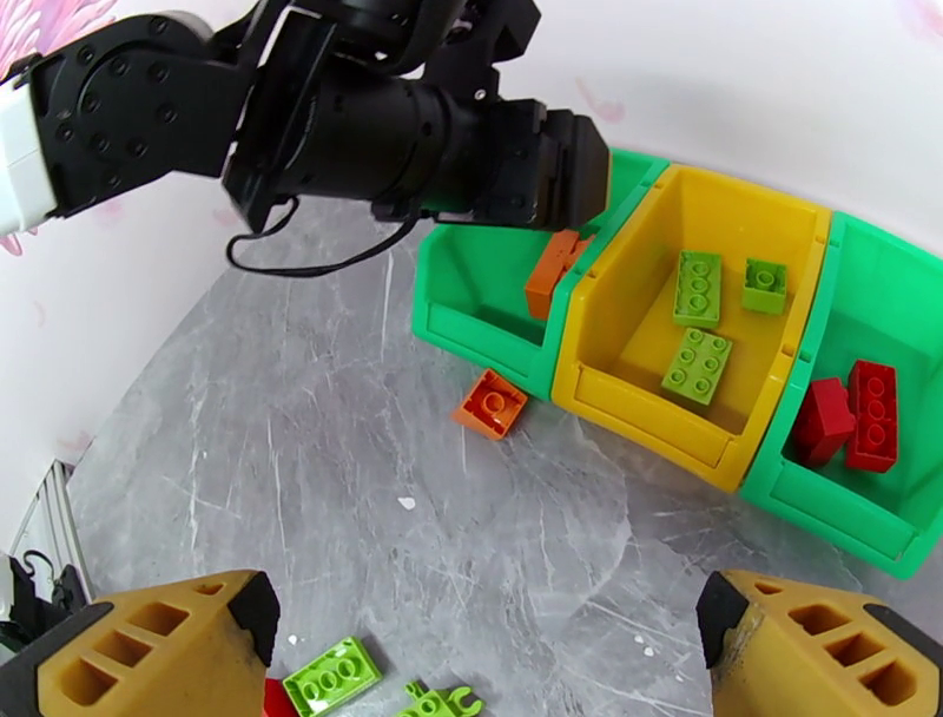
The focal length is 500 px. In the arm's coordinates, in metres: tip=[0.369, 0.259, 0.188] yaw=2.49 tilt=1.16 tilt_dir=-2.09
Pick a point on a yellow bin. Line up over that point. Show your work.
Yellow bin: at (620, 337)
Spot straight below the gripper: (581, 651)
Error right in the picture ≈ 0.046 m
Error up in the picture ≈ 0.184 m
Picture right, in the arm's axes = (cos(yaw), sin(yaw)) = (cos(2.49), sin(2.49)) = (-0.795, 0.606)
Picture up, in the arm's axes = (-sin(yaw), cos(yaw)) = (-0.606, -0.795)
Move = error right × picture right + error up × picture up = 0.046 × (-0.795, 0.606) + 0.184 × (-0.606, -0.795) = (-0.148, -0.118) m
Goal = tip + move = (0.369, 0.259) + (-0.148, -0.118) = (0.221, 0.141) m
Distance to move = √((-0.148)² + (-0.118)²) = 0.189 m
Lined up before the move (within 0.02 m)? 0.189 ≥ 0.02, so no
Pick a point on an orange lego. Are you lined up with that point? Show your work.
Orange lego: at (493, 407)
Spot straight below the gripper: (581, 651)
Error right in the picture ≈ -0.041 m
Error up in the picture ≈ 0.151 m
Picture right, in the arm's axes = (cos(yaw), sin(yaw)) = (cos(2.49), sin(2.49)) = (-0.795, 0.606)
Picture up, in the arm's axes = (-sin(yaw), cos(yaw)) = (-0.606, -0.795)
Move = error right × picture right + error up × picture up = -0.041 × (-0.795, 0.606) + 0.151 × (-0.606, -0.795) = (-0.059, -0.145) m
Goal = tip + move = (0.369, 0.259) + (-0.059, -0.145) = (0.310, 0.114) m
Distance to move = √((-0.059)² + (-0.145)²) = 0.157 m
Lined up (within 0.02 m)? 0.157 ≥ 0.02, so no
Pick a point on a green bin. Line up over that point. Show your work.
Green bin: at (878, 300)
Spot straight below the gripper: (581, 651)
Error right in the picture ≈ 0.233 m
Error up in the picture ≈ 0.165 m
Picture right, in the arm's axes = (cos(yaw), sin(yaw)) = (cos(2.49), sin(2.49)) = (-0.795, 0.606)
Picture up, in the arm's axes = (-sin(yaw), cos(yaw)) = (-0.606, -0.795)
Move = error right × picture right + error up × picture up = 0.233 × (-0.795, 0.606) + 0.165 × (-0.606, -0.795) = (-0.285, 0.010) m
Goal = tip + move = (0.369, 0.259) + (-0.285, 0.010) = (0.084, 0.269) m
Distance to move = √((-0.285)² + 0.010²) = 0.285 m
Lined up before the move (within 0.02 m)? 0.285 ≥ 0.02, so no
